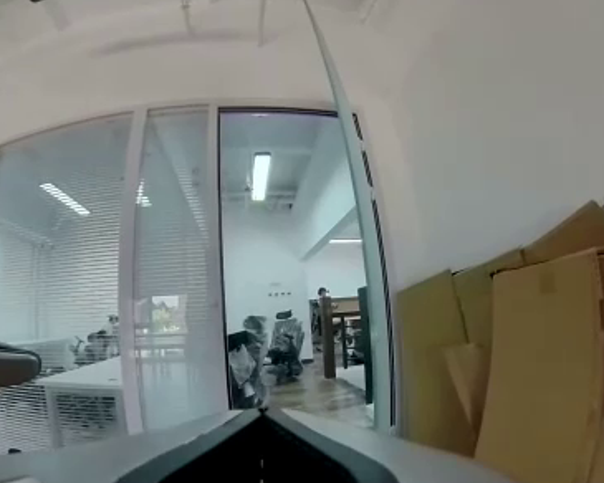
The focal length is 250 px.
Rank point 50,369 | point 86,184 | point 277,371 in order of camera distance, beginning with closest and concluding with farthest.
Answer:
point 50,369, point 86,184, point 277,371

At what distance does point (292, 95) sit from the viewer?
58.39 inches

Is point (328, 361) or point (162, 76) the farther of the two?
point (328, 361)

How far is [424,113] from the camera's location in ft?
4.397

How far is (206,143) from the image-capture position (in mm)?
1273

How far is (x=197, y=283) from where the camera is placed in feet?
3.488

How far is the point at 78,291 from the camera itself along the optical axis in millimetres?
902

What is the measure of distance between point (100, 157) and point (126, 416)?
134.6 centimetres

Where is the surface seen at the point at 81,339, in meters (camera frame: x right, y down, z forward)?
(-1.035, 0.429, 0.846)

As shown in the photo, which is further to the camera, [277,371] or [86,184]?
[277,371]

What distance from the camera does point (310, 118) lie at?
154.2cm

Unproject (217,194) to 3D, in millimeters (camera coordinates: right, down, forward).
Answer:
(-412, -243, 1204)

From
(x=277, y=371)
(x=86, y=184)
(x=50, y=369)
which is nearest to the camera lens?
(x=50, y=369)

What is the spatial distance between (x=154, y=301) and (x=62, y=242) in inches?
24.28

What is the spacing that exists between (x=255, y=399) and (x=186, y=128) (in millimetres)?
2237

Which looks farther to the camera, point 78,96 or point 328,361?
point 328,361

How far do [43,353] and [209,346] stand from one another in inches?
35.11

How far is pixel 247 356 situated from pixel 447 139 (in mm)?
2112

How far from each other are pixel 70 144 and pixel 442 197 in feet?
6.742

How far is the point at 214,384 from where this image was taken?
95.0cm

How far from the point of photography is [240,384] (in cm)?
190.7

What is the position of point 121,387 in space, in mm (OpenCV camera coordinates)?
(-823, 650, 834)

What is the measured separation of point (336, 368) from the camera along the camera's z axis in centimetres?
335.9
